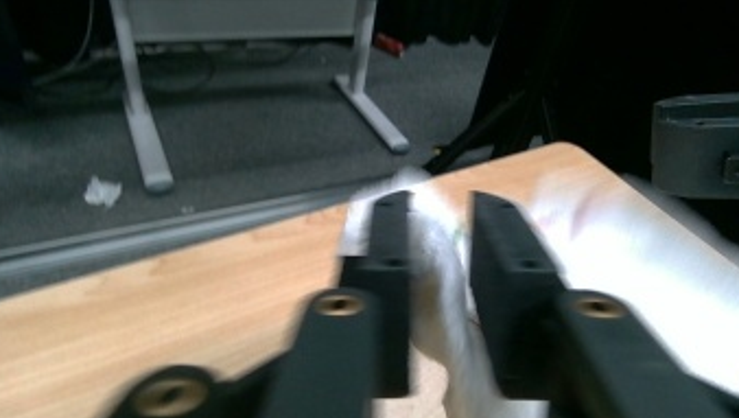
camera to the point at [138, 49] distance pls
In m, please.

About 1.78 m

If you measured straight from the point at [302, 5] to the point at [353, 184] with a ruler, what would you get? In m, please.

About 0.61 m

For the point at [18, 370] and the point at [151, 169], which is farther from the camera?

The point at [151, 169]

